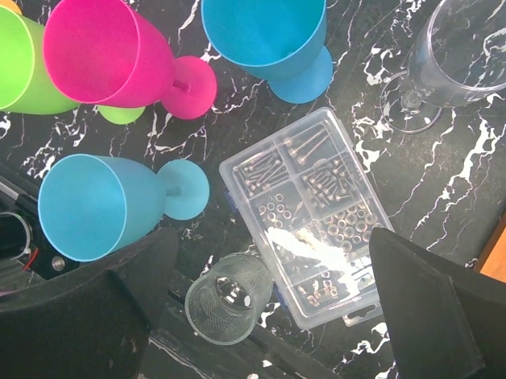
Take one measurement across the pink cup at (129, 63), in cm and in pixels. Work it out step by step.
Actual size ≈ 7.0 cm
Opposite edges: (123, 107), (138, 13)
Apparent size = sqrt((138 - 123)^2 + (107 - 13)^2) = 95 px
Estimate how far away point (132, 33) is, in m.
0.310
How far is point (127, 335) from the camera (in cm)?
10.1
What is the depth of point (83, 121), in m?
0.452
